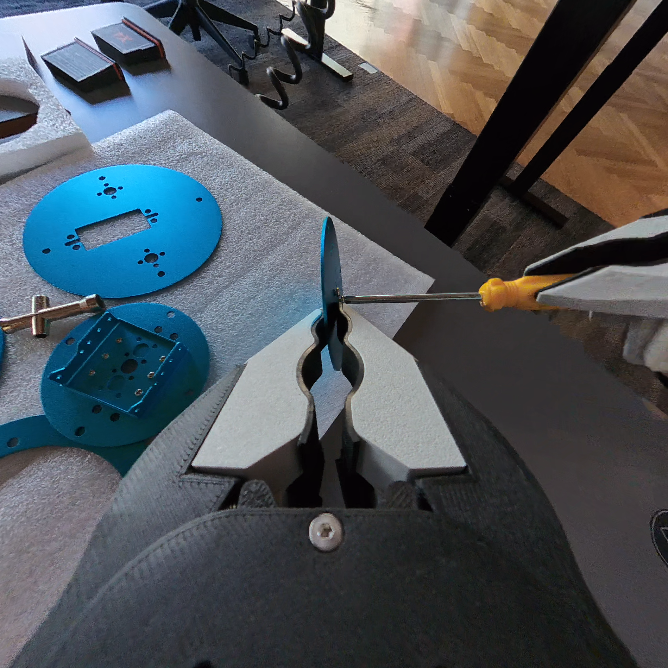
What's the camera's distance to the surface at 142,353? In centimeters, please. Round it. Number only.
16
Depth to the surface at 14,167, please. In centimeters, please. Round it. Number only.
20
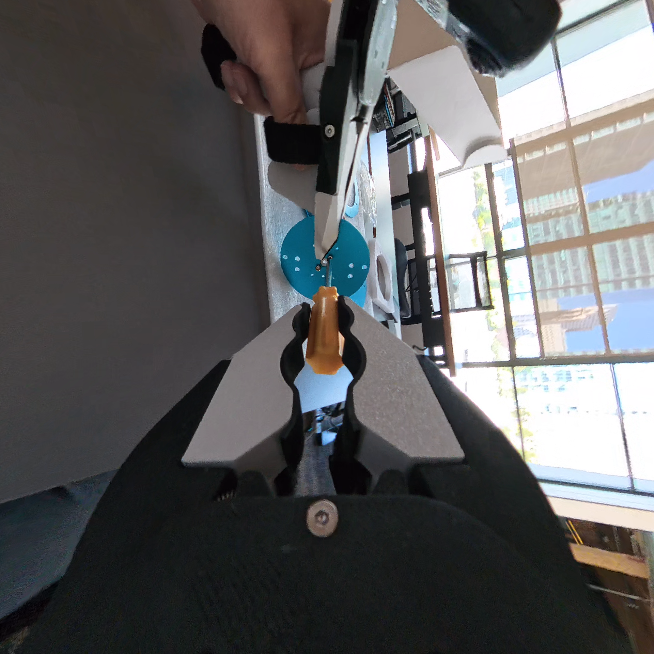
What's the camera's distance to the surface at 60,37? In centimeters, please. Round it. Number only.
12
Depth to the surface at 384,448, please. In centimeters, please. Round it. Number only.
7
